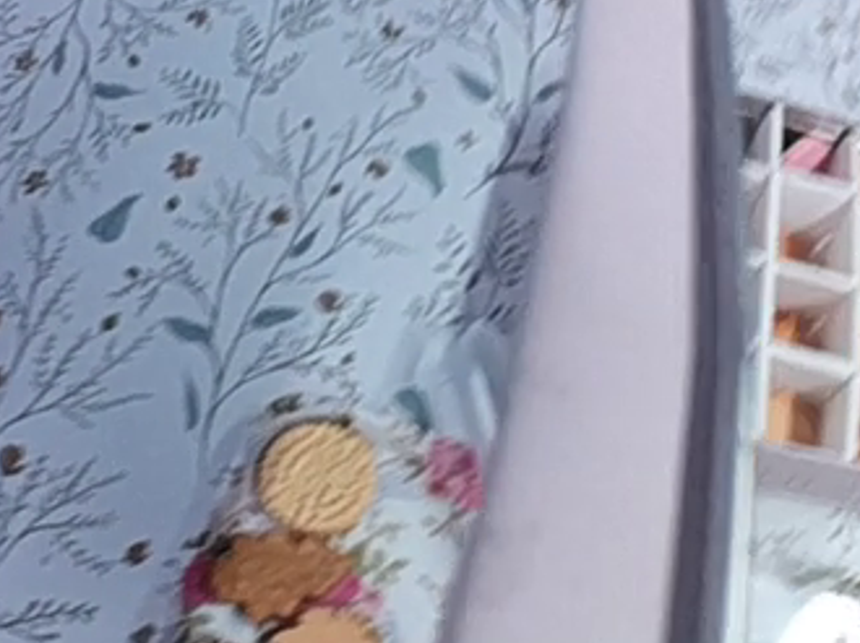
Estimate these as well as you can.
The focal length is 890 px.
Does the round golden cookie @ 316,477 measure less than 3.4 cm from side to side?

No.

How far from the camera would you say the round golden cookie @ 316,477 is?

35.4 cm.

